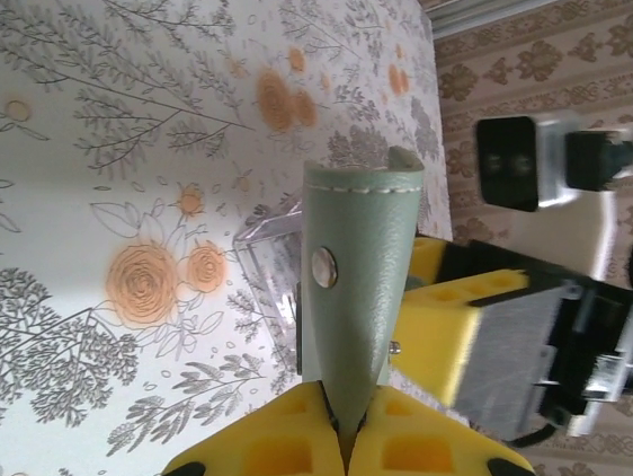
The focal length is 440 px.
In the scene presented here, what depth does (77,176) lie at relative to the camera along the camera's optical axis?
195mm

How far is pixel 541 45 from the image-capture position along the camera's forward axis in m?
0.72

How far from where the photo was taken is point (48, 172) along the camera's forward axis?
185mm

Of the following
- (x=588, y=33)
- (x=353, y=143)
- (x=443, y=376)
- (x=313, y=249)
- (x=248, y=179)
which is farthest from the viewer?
(x=588, y=33)

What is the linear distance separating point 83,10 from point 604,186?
0.24m

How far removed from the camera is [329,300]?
70mm

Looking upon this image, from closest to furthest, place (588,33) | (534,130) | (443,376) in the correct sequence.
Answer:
(443,376)
(534,130)
(588,33)

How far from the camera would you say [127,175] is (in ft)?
0.71

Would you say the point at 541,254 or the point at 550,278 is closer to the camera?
the point at 550,278

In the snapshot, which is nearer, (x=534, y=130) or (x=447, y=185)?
(x=534, y=130)

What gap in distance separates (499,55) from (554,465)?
69.1 centimetres

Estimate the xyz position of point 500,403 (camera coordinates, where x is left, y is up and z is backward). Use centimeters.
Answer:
(-6.4, -5.8, -14.8)

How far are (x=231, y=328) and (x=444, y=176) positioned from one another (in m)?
0.55

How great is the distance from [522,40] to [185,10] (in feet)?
2.21

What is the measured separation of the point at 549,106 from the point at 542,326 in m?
0.69

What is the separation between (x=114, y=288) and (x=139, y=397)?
0.05 m

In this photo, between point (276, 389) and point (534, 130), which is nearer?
point (534, 130)

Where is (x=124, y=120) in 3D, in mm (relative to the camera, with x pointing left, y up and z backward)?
(93, 57, -217)

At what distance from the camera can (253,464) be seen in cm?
7.0

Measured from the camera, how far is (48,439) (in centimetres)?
17.3

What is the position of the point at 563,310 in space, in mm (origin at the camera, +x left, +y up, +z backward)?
(-94, -28, -161)

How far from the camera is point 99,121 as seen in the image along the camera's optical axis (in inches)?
8.12

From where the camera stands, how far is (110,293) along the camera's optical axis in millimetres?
202
